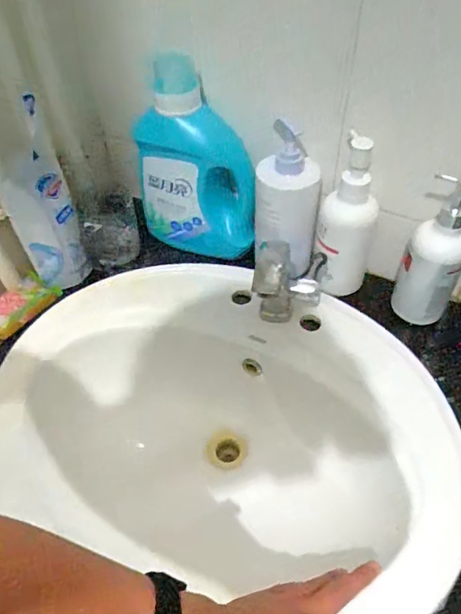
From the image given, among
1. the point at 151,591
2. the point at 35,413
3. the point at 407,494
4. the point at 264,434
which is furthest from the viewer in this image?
the point at 264,434

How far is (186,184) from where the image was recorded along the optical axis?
0.634 metres

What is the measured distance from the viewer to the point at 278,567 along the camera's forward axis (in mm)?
527

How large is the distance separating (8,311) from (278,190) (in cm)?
39.5

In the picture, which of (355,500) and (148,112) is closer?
(355,500)

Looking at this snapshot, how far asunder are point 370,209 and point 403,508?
1.104 feet

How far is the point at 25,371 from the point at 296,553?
385 millimetres

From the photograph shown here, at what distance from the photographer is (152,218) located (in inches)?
27.98

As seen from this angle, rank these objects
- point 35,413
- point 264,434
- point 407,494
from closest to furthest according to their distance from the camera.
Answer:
point 407,494, point 35,413, point 264,434

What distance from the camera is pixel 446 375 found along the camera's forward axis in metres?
0.592

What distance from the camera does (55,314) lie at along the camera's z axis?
62.8 centimetres

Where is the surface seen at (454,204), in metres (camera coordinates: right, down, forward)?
(0.243, -0.112, 0.507)

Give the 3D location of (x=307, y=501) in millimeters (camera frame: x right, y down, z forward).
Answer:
(90, 228, 557)

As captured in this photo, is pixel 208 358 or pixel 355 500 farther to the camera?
pixel 208 358

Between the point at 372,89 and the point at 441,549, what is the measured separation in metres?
0.476

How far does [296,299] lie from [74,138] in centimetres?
45.8

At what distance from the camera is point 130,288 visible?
0.654 metres

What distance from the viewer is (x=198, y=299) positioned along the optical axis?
25.63 inches

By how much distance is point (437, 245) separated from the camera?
21.14 inches

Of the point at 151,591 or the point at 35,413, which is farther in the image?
the point at 35,413

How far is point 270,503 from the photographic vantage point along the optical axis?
22.68 inches

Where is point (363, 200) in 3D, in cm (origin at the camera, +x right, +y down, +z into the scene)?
(15.9, -12.7, 55.6)

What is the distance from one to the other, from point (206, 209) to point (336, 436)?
36.1 centimetres
